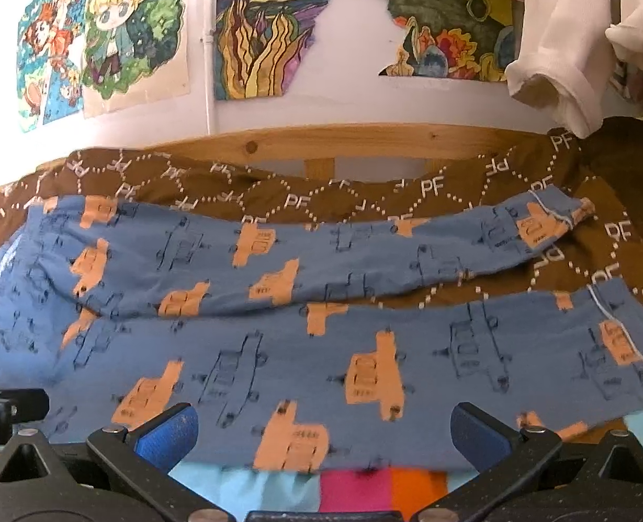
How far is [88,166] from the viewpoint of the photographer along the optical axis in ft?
1.68

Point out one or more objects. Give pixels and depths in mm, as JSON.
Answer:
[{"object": "brown-and-multicoloured bed quilt", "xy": [634, 198], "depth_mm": 336}]

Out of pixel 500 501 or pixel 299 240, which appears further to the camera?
pixel 299 240

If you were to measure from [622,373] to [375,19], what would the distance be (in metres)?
0.63

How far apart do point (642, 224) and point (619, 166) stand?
108mm

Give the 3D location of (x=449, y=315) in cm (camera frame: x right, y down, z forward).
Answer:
(10.6, 4.3, 30.9)

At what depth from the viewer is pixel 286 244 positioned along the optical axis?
44.3cm

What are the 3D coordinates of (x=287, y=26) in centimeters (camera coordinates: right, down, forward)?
(-5.9, -41.5, 59.5)

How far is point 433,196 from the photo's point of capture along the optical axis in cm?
50.3

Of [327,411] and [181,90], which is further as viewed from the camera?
[181,90]

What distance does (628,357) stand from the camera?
7.98 inches

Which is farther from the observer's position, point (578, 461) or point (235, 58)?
point (235, 58)

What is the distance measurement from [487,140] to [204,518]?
2.003ft

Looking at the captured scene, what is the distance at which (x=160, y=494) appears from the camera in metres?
0.06

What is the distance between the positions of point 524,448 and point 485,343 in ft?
0.73

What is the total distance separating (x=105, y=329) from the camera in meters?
0.34

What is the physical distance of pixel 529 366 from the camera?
0.24m

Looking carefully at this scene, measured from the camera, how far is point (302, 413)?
0.24 metres
